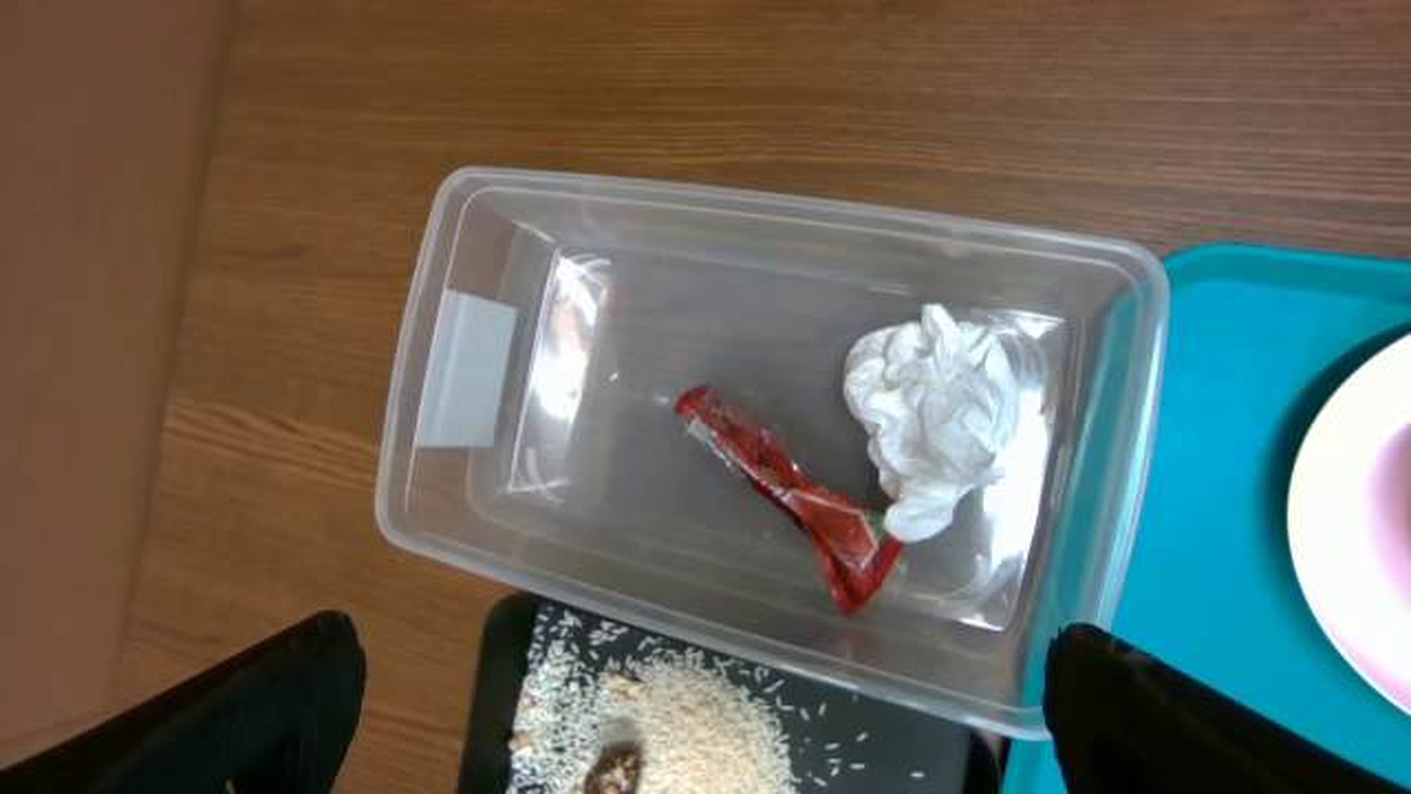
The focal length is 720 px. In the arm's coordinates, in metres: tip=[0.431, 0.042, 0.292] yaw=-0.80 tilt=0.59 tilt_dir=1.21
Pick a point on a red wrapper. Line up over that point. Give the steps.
Red wrapper: at (854, 550)
Going straight down, the gripper lands at: (854, 506)
Gap right in the picture: about 0.000 m
Gap up in the picture: about -0.022 m
Picture right, in the arm's axes = (cos(yaw), sin(yaw)) = (cos(-0.80), sin(-0.80)) = (0.697, -0.717)
Picture up, in the arm's axes = (-sin(yaw), cos(yaw)) = (0.717, 0.697)
Move = gap right * picture right + gap up * picture up = 0.000 * (0.697, -0.717) + (-0.022) * (0.717, 0.697) = (-0.016, -0.015) m
New position = tip + move = (0.431, 0.042) + (-0.016, -0.015) = (0.415, 0.027) m
Distance to move = sqrt((-0.016)^2 + (-0.015)^2) = 0.022 m
Lined up to begin with (within 0.02 m)? 0.022 >= 0.02, so no
